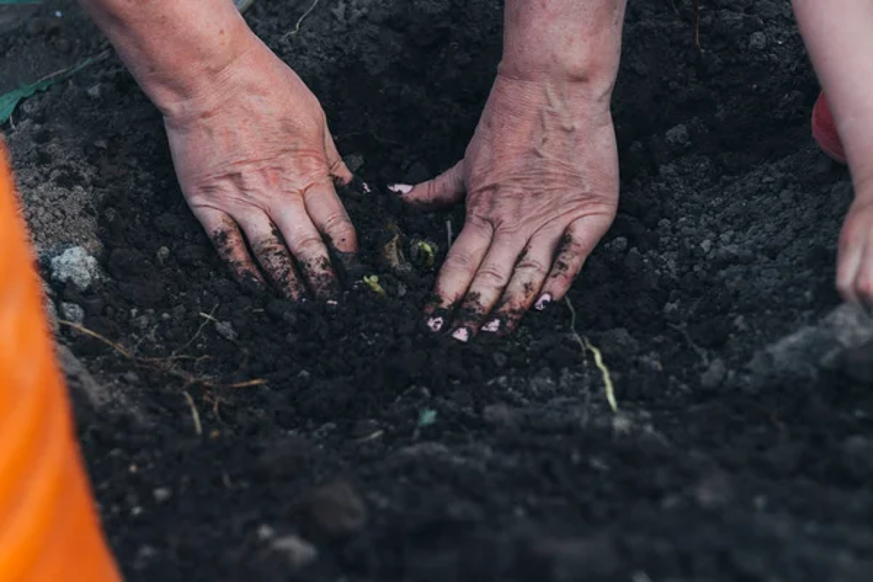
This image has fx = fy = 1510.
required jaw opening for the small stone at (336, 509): 0.04 m
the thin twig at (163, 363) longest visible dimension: 0.15 m
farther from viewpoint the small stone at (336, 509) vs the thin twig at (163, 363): the thin twig
